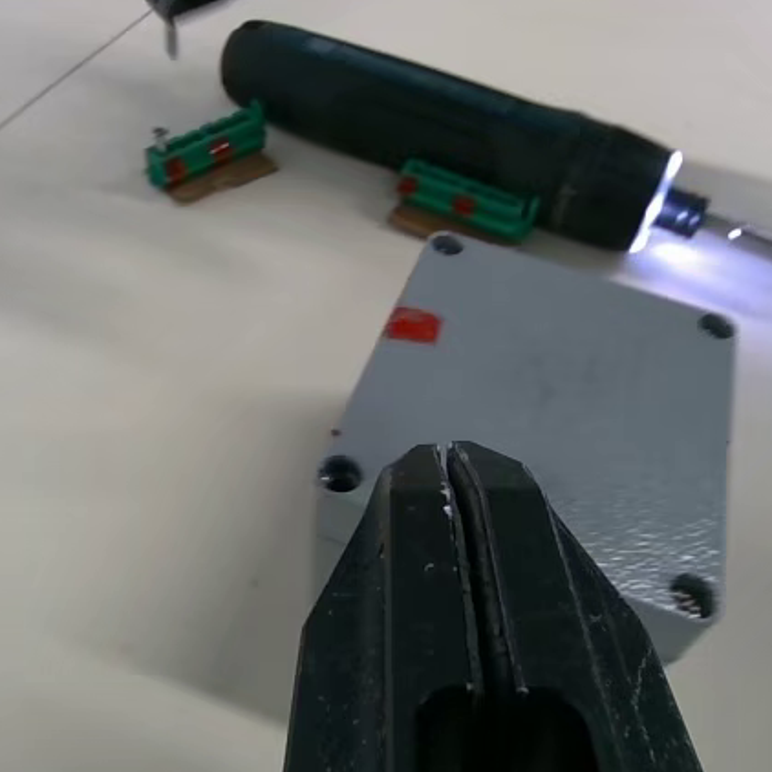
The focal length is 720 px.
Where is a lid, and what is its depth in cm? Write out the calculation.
Position in the image: (568, 392)
Opposite edges: (349, 397), (728, 490)
Size in the image = sqrt((728 - 349)^2 + (490 - 397)^2) = 390 px
Real size: about 7.0 cm
Distance = focal length * real size / size in the image = 720 * 7.0 / 390 = 12.9 cm
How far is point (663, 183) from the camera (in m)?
0.236
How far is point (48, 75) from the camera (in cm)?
30.6
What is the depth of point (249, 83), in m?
0.268
